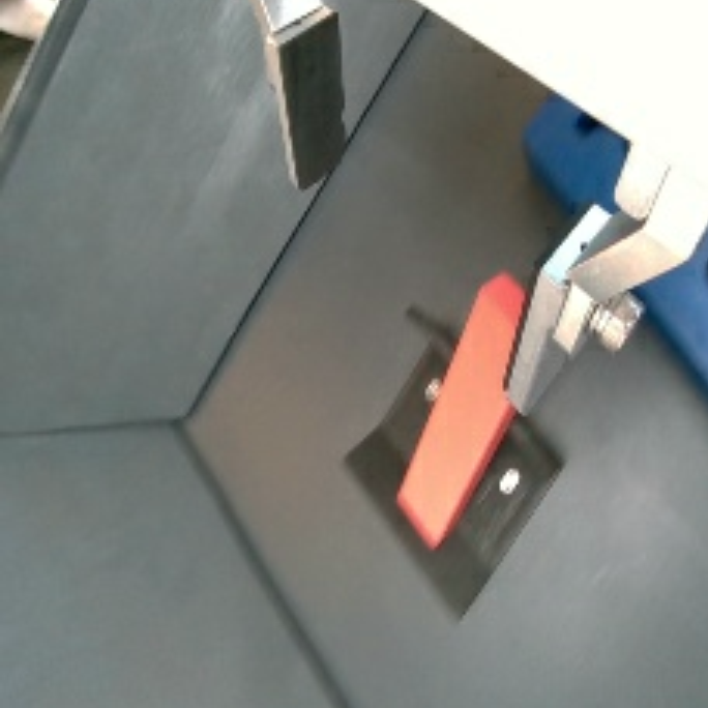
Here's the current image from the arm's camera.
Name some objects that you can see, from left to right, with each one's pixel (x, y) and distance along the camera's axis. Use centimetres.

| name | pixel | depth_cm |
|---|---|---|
| red block | [473, 414] | 28.6 |
| black metal plate | [492, 523] | 35.1 |

